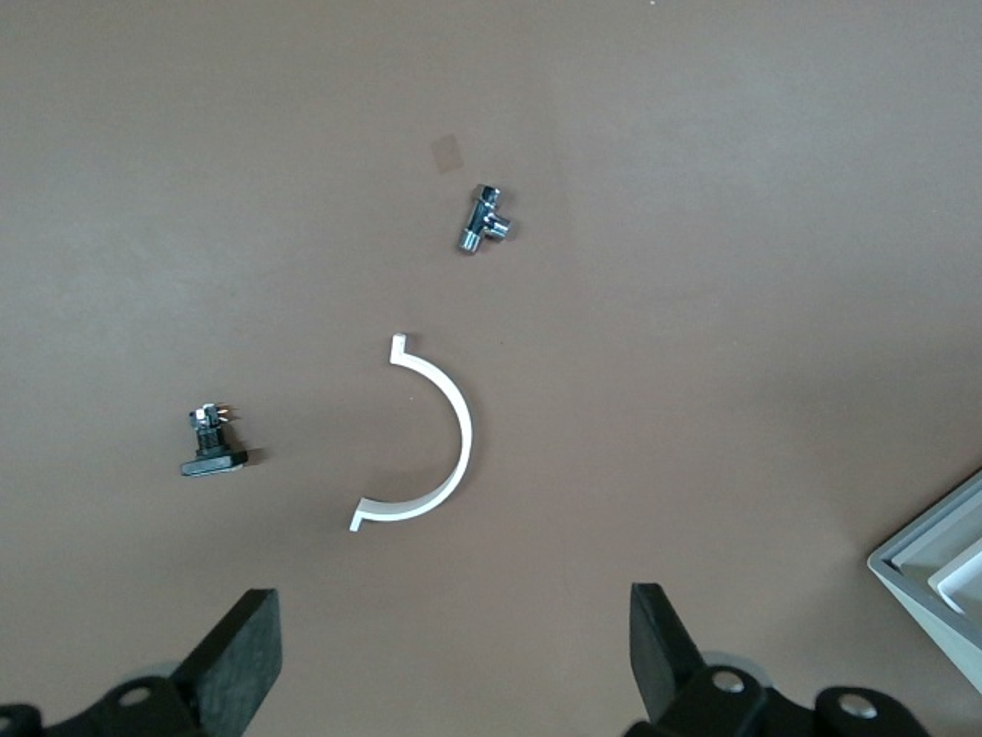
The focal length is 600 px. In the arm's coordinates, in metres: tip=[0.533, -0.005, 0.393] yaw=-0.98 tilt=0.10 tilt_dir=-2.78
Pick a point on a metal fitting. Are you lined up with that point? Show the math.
Metal fitting: pixel (487, 220)
Going straight down, the gripper lands at: (494, 362)
Error right in the image ≈ -0.004 m
Error up in the image ≈ 0.129 m
Image right, in the arm's axes = (cos(yaw), sin(yaw)) = (cos(-0.98), sin(-0.98)) = (0.557, -0.830)
Image up, in the arm's axes = (-sin(yaw), cos(yaw)) = (0.830, 0.557)
Move = error right * image right + error up * image up = -0.004 * (0.557, -0.830) + 0.129 * (0.830, 0.557) = (0.105, 0.075) m
New position = tip + move = (0.533, -0.005) + (0.105, 0.075) = (0.638, 0.070) m
Length of the move = sqrt(0.105^2 + 0.075^2) = 0.129 m
Lined up (within 0.02 m)? 0.129 >= 0.02, so no
